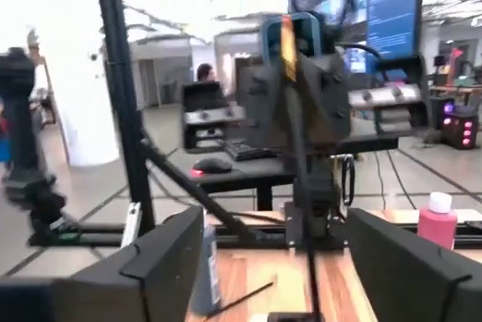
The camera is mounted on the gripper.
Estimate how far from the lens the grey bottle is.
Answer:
Around 449 millimeters.
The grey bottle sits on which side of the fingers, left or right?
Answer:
Going by the photo, left.
